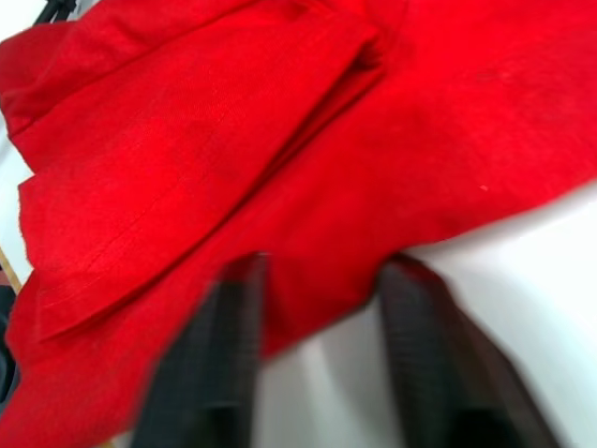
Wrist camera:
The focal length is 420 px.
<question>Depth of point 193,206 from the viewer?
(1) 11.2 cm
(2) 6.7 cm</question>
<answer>1</answer>
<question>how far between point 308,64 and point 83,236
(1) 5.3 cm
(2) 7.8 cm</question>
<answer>2</answer>
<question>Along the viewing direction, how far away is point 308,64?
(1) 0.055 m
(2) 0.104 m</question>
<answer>2</answer>
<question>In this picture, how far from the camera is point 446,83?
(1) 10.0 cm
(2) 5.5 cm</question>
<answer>1</answer>
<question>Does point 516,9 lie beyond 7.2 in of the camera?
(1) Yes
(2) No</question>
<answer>2</answer>
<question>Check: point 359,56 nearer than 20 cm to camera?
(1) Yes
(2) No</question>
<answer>1</answer>
